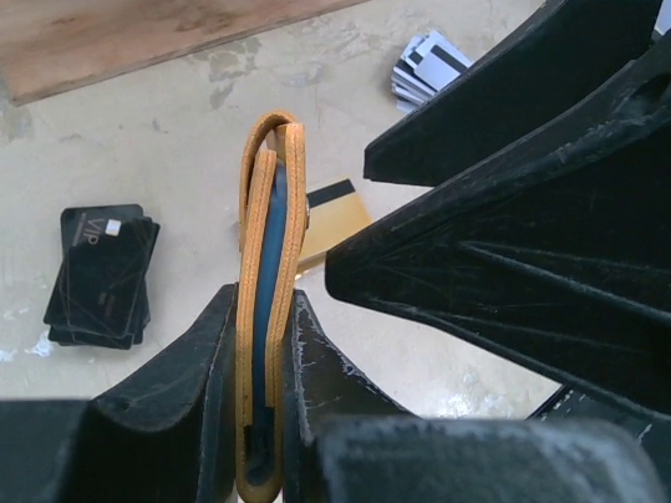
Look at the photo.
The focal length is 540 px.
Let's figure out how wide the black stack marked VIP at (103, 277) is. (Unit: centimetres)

5.8cm or so.

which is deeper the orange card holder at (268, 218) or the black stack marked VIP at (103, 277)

The black stack marked VIP sits farther back.

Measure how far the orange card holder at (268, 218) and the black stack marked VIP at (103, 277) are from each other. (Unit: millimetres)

About 292mm, straight-line.

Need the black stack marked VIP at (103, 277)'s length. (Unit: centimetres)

9.8cm or so.

